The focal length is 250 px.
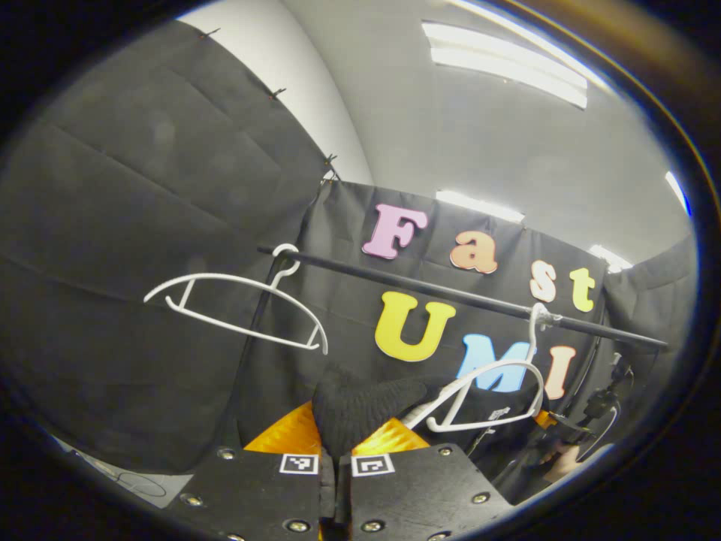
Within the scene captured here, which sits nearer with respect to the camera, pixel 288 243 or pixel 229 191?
pixel 229 191

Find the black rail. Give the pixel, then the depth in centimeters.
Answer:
(455, 297), 31.1 centimeters

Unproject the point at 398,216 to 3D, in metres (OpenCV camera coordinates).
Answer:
(0.213, -0.335, 1.284)

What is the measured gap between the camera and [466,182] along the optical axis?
2770 millimetres

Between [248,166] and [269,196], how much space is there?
0.674 ft

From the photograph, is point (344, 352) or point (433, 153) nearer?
point (344, 352)

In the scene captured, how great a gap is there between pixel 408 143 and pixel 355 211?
6.372 ft

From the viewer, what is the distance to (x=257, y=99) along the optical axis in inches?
30.27

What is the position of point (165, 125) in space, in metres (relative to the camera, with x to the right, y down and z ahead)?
(-0.564, -0.511, 0.404)

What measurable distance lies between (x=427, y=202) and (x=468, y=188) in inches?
81.78

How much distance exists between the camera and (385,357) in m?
0.92

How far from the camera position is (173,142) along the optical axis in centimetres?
46.1

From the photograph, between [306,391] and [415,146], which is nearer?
[306,391]

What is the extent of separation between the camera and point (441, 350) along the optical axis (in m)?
0.89

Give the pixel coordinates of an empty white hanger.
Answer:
(237,308)

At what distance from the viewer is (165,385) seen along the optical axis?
0.54 meters

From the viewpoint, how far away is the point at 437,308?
97.2cm

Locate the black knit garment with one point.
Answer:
(354, 406)

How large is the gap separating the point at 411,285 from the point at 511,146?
2676 millimetres

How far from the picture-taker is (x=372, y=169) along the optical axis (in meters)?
3.29
